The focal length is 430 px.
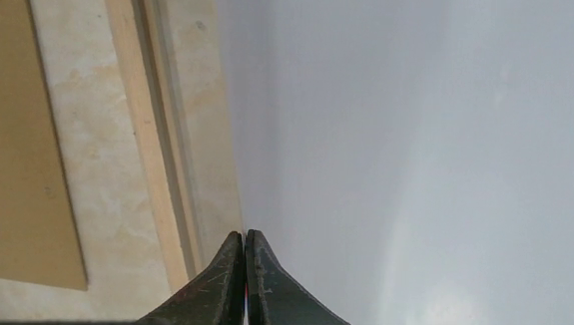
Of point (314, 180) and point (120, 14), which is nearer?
point (120, 14)

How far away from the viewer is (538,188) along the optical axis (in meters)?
0.25

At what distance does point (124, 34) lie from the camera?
8.81 inches

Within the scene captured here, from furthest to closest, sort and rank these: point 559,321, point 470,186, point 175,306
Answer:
1. point 559,321
2. point 470,186
3. point 175,306

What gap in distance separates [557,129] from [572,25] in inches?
2.03

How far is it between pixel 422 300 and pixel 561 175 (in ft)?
0.37

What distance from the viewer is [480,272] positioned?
27.3cm

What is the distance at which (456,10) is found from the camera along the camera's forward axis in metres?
0.22

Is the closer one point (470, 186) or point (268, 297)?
point (268, 297)

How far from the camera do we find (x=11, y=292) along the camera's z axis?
33.9cm

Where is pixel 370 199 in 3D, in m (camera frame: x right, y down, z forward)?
(0.050, 0.023, 0.263)

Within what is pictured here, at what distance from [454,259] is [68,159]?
0.845ft

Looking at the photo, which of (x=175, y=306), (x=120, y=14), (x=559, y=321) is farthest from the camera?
(x=559, y=321)

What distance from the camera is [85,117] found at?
26.5cm

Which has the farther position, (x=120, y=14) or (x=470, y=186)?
(x=470, y=186)

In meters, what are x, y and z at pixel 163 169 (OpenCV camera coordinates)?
(-0.075, 0.005, 0.255)

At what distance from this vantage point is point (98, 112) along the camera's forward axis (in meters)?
0.26

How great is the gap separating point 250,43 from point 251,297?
17.3cm

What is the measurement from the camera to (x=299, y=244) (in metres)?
0.28

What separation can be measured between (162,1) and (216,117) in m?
0.07

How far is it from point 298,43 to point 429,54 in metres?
0.07

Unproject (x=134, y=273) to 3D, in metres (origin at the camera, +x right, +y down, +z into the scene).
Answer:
(-0.114, 0.083, 0.311)

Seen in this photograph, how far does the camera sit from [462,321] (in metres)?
0.29
